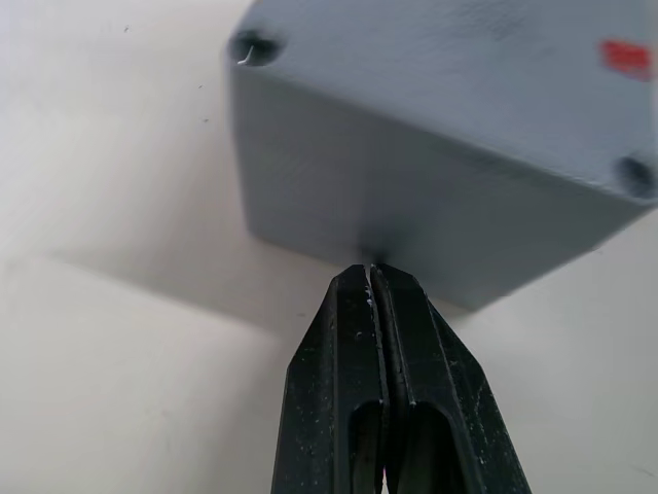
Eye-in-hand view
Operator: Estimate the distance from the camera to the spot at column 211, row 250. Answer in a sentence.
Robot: From where the picture was taken, the spot at column 211, row 250 is about 11 cm away.
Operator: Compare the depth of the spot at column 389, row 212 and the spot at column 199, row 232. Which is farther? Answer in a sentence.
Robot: Of the spot at column 389, row 212 and the spot at column 199, row 232, the camera is farther from the spot at column 199, row 232.
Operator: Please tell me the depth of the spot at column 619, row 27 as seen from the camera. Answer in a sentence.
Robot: Looking through the camera, the spot at column 619, row 27 is about 8 cm away.
